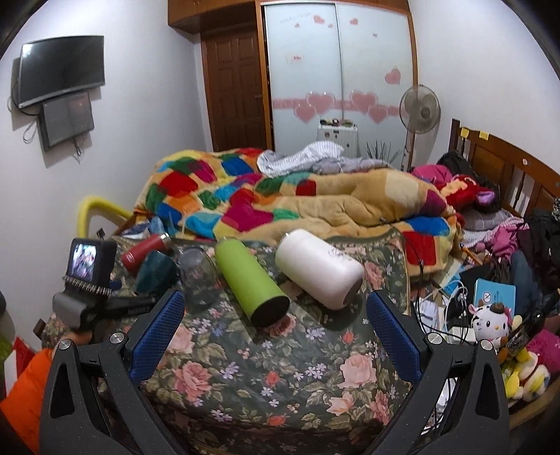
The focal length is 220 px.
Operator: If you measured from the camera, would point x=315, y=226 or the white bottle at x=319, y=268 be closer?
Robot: white bottle at x=319, y=268
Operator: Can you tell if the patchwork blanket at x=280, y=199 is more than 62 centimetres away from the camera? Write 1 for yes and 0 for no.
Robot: 1
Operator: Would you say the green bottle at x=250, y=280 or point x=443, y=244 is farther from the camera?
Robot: point x=443, y=244
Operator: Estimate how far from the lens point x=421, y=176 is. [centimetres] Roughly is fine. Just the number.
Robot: 110
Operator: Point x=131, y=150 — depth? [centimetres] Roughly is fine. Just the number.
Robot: 140
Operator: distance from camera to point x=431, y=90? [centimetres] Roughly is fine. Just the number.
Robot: 114
